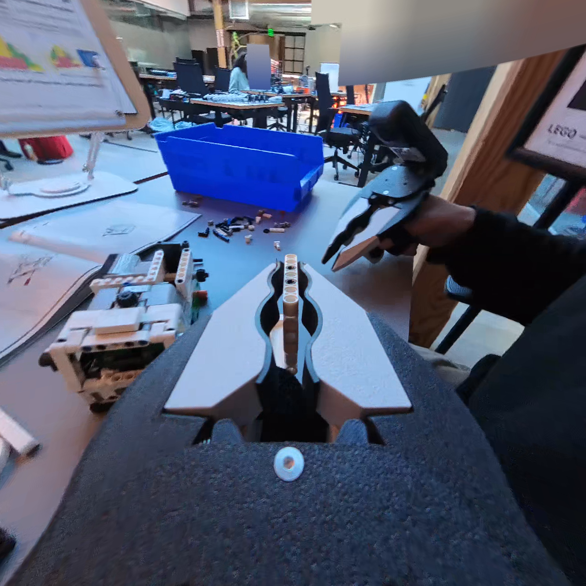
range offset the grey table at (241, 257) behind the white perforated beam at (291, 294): 0.238 m.
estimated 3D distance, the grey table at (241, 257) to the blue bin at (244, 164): 0.199 m.
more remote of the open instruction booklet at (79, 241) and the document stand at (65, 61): The document stand.
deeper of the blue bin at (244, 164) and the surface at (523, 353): The blue bin at (244, 164).
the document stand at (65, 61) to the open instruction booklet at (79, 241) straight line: 0.300 m.
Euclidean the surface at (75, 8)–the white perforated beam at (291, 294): 0.635 m.
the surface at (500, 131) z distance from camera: 0.567 m.
